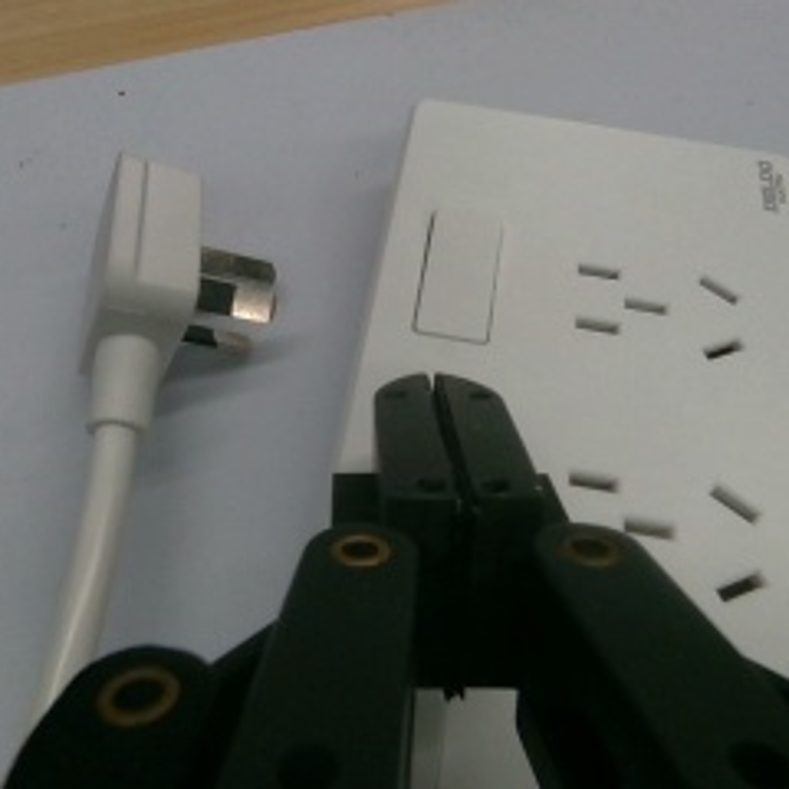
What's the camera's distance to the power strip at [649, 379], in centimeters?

12.6

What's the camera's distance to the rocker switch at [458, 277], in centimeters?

13.5

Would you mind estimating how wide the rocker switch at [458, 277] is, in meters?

0.014

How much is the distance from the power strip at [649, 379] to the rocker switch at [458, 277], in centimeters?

3.9

